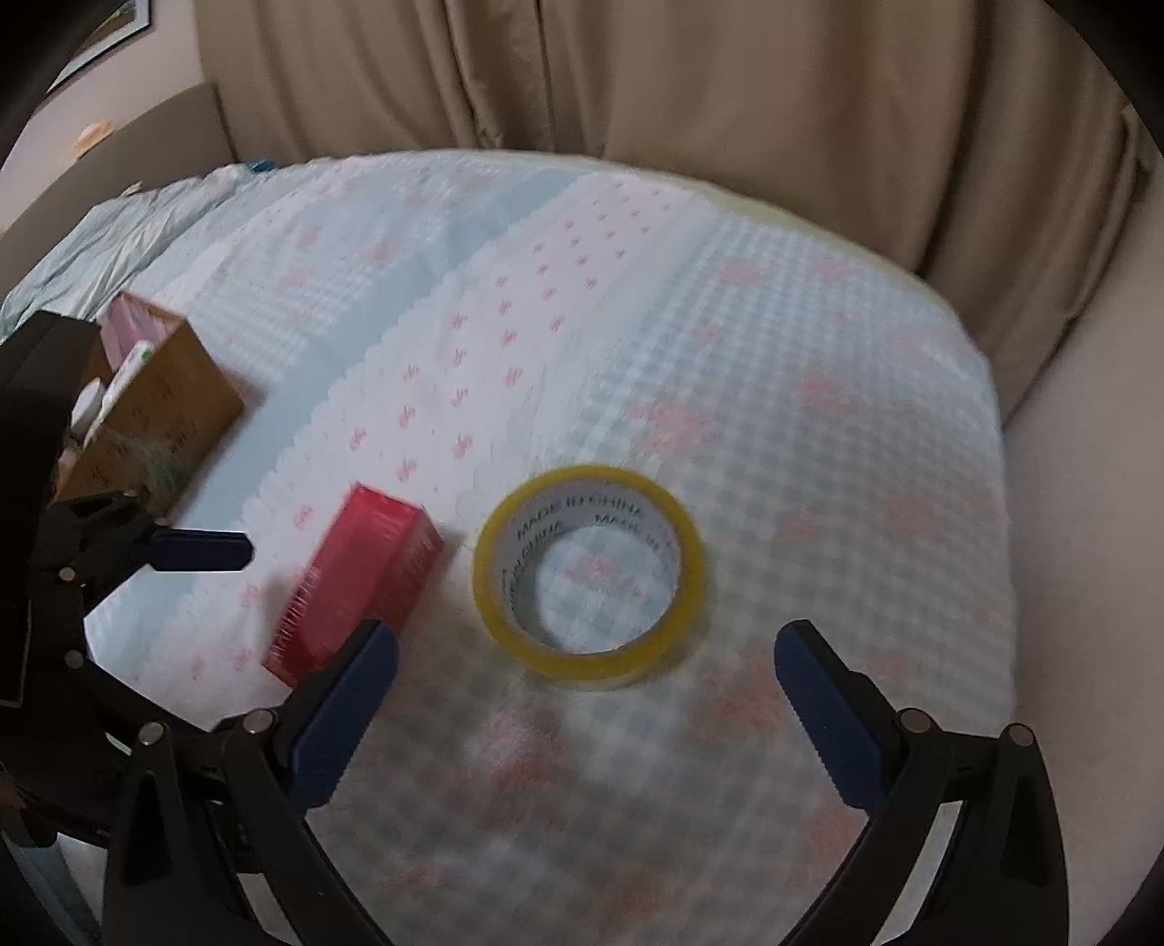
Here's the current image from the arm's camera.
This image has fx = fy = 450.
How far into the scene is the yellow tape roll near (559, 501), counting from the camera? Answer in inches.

7.8 inches

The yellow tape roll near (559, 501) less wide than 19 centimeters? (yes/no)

yes

